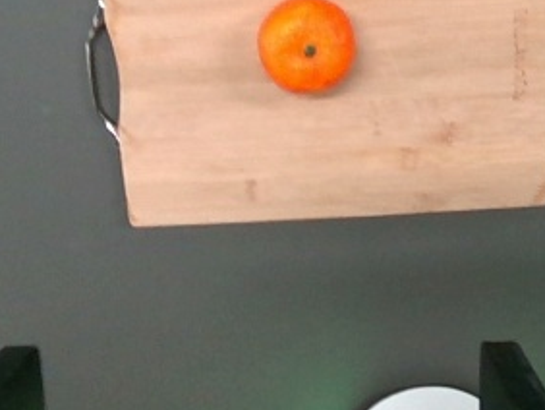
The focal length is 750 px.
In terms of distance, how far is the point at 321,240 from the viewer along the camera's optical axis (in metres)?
0.610

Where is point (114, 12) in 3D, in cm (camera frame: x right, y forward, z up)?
(-11.4, 53.8, 14.0)

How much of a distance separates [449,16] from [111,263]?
33.0 centimetres

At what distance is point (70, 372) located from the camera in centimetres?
65.8

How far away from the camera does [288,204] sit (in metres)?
0.586

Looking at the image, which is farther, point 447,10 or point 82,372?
point 82,372

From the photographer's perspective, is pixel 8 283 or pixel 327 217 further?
pixel 8 283

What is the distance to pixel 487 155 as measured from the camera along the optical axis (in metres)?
0.567

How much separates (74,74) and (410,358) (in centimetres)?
35.9

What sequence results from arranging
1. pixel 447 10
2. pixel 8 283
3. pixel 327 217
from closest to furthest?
1. pixel 447 10
2. pixel 327 217
3. pixel 8 283

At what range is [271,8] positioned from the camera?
1.747 ft

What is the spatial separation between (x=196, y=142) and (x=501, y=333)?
30.0cm

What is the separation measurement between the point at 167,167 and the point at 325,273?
6.11 inches

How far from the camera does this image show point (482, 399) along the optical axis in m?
0.152

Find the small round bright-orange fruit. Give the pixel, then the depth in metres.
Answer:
(308,43), 0.487 metres

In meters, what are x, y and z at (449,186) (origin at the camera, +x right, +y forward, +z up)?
(0.137, 0.577, 0.015)

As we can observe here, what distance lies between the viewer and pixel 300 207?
23.12 inches

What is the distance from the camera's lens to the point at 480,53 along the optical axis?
21.21 inches
